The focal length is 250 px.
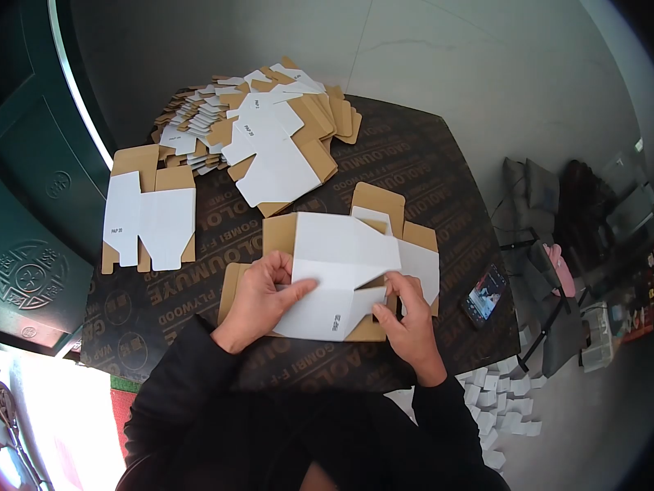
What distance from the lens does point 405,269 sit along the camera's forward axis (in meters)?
0.420

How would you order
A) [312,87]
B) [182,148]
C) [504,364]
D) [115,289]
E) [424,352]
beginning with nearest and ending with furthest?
1. [424,352]
2. [115,289]
3. [182,148]
4. [312,87]
5. [504,364]

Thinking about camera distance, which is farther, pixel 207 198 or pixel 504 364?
pixel 504 364

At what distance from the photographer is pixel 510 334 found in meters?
0.440

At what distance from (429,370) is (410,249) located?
22.0 centimetres

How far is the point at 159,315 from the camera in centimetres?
32.4

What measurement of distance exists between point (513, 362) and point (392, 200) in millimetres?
1421

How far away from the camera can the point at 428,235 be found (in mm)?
495

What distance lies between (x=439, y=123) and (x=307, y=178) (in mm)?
580

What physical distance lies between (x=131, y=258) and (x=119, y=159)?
21.1cm

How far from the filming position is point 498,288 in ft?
1.554

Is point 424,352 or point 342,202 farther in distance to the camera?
point 342,202

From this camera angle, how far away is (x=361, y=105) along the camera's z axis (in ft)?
2.231

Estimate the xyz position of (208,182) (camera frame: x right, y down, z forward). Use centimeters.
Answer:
(-23.4, -12.6, 45.0)

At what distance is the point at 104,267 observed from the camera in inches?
12.49

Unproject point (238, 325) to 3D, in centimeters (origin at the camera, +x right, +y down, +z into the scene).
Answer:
(-9.9, 9.0, 26.0)

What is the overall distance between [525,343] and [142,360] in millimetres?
2017

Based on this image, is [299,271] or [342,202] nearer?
[299,271]

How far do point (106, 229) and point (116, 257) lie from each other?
0.203 ft

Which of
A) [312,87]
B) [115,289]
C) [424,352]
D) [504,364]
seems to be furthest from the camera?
[504,364]

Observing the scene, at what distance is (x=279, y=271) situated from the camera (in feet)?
1.008

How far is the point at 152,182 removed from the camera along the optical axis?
0.374 metres

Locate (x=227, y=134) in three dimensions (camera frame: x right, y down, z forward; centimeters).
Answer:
(-18.3, -20.7, 40.9)
